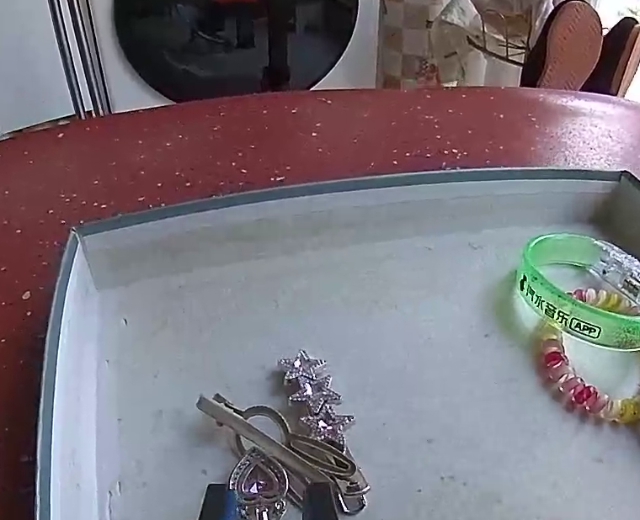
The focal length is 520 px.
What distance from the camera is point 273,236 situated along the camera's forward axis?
0.750 ft

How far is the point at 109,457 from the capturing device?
0.16 metres

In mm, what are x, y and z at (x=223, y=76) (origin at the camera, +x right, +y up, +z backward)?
(-198, 408, -1072)

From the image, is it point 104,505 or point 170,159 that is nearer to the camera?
point 104,505

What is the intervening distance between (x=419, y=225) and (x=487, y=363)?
8.0cm

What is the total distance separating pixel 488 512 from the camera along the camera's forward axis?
14.4 cm

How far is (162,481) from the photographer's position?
0.15m

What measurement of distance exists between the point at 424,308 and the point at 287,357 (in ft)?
0.20

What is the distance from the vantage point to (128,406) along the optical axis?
6.78 inches

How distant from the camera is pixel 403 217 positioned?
0.793ft

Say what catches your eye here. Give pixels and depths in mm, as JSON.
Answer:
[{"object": "heart pendant", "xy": [262, 494], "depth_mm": 144}, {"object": "star pin", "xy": [318, 399], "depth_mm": 169}, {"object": "tray", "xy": [89, 379], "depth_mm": 175}, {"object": "silver clip", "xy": [283, 443], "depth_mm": 156}]

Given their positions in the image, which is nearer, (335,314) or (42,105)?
(335,314)

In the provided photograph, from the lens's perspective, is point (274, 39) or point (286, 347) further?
point (274, 39)

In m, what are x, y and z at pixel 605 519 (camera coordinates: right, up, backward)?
(0.100, -0.081, -0.141)

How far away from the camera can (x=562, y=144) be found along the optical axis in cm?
36.0

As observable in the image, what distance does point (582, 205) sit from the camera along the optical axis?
26.6cm

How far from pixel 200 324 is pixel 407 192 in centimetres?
11.0

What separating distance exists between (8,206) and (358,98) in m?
0.26
